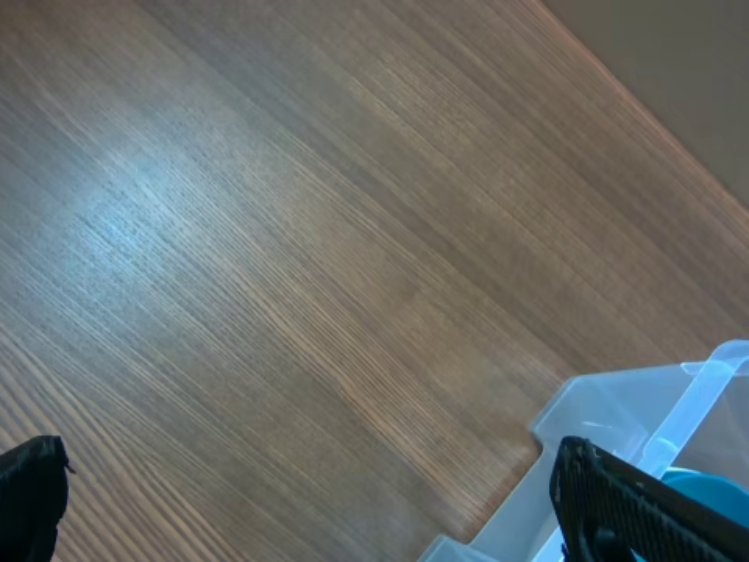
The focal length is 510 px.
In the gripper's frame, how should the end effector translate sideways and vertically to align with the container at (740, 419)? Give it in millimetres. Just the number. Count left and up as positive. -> [-266, -141]
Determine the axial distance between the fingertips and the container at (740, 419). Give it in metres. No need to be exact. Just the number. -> 0.17
